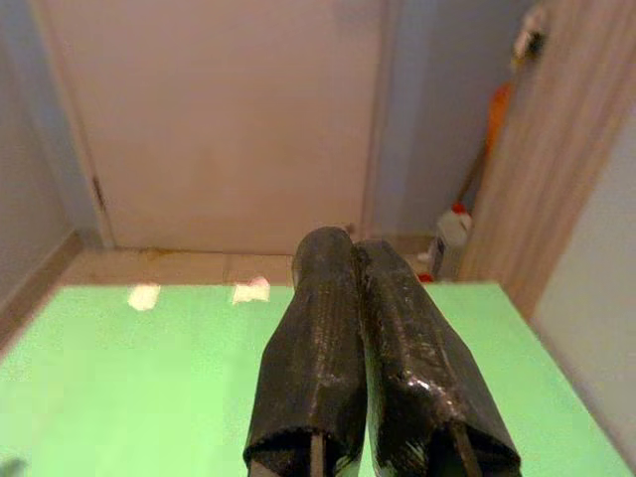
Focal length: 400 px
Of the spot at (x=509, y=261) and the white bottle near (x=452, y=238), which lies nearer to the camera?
The spot at (x=509, y=261) is closer to the camera.
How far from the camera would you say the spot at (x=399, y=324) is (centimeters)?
Estimated at 6.4 centimeters.
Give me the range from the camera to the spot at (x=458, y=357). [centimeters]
It's about 6.1 centimeters away.
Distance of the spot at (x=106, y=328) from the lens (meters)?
It's roughly 0.464 meters from the lens.
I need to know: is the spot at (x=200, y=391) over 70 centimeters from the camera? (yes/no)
No.
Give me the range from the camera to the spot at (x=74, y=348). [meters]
It's roughly 0.437 meters from the lens.
